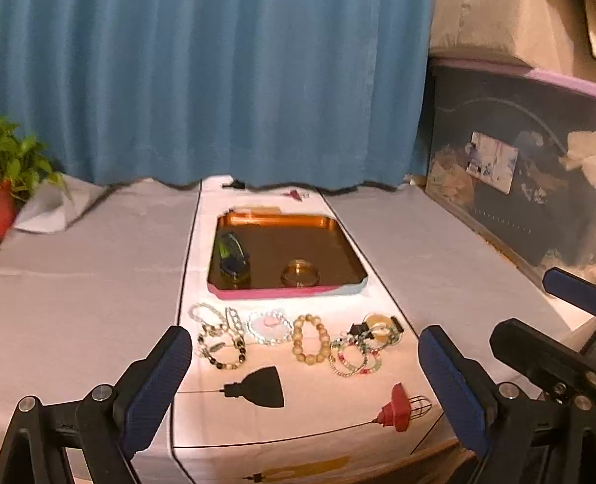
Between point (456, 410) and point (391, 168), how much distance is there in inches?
32.99

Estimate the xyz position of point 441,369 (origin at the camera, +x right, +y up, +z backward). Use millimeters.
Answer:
(49, -44, -88)

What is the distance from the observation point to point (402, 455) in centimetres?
33.8

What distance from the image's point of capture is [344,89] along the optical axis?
0.65 m

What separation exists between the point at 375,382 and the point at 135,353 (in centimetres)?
29.6

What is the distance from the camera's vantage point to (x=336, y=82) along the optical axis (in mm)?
648

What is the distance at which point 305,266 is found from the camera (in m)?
0.51

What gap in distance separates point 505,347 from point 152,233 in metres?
0.61

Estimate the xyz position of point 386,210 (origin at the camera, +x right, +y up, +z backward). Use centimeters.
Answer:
(23.2, 8.1, -76.1)

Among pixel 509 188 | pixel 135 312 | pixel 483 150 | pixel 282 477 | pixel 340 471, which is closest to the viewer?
pixel 282 477

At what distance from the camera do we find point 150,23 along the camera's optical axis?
0.54 m

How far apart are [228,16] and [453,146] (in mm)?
695

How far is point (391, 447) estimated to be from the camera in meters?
0.31

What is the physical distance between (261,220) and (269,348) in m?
0.34

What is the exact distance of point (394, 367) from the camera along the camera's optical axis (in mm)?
342

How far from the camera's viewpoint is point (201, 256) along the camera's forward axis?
51.8cm

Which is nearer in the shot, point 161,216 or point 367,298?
point 367,298

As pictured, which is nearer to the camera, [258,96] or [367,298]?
[367,298]

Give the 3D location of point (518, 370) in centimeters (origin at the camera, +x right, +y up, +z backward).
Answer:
(8.8, -5.1, -8.8)

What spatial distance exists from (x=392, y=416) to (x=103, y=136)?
32.41 inches

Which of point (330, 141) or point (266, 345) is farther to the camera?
point (330, 141)

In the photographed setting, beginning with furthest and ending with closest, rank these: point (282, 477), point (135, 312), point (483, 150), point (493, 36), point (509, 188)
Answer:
1. point (483, 150)
2. point (509, 188)
3. point (493, 36)
4. point (135, 312)
5. point (282, 477)

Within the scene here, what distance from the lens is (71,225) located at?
0.57 meters
